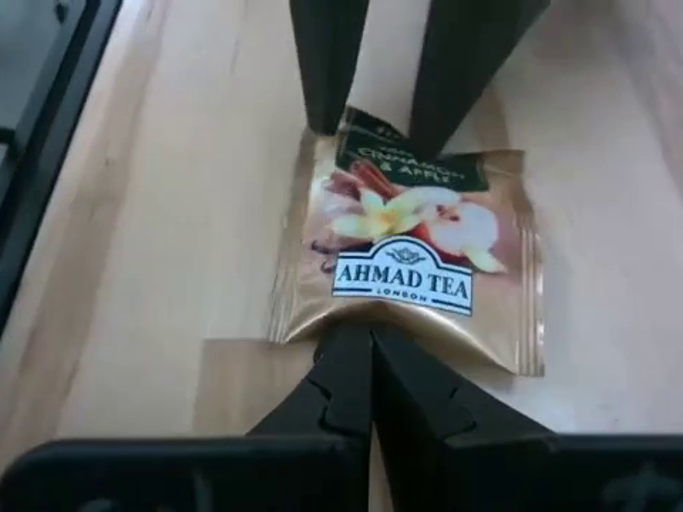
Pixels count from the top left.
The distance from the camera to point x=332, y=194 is 130 mm.
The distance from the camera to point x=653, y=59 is 160 mm.
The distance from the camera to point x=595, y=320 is 114 mm.
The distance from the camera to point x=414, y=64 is 161 mm.
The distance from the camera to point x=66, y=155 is 145 mm.
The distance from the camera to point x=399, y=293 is 113 mm.
